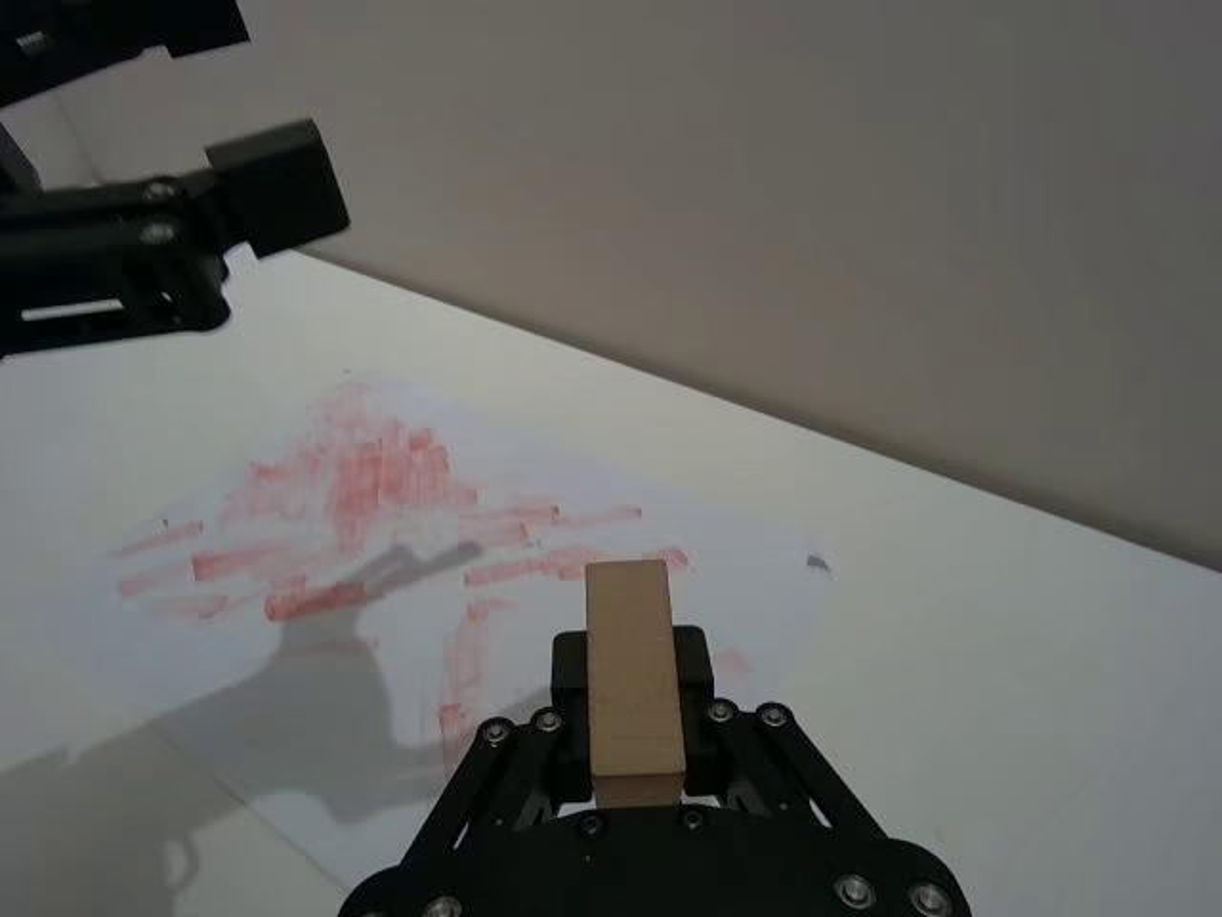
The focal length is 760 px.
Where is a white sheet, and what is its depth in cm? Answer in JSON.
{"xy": [380, 556], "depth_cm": 34.3}
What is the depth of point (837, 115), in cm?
30.2
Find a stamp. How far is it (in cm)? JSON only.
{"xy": [631, 665], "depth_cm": 15.2}
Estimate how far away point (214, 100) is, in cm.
53.1
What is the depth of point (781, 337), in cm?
38.4
